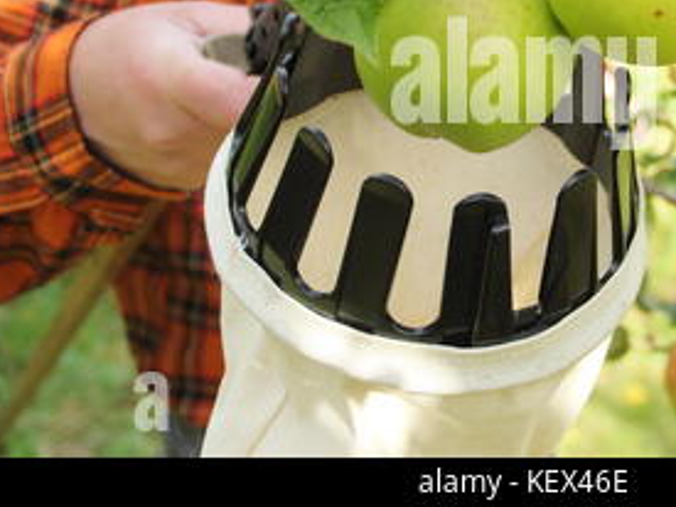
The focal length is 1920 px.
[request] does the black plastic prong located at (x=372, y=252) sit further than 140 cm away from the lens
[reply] nope
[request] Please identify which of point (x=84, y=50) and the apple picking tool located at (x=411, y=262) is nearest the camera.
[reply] apple picking tool located at (x=411, y=262)
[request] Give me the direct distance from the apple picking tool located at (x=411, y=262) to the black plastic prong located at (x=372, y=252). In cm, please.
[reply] 8.8
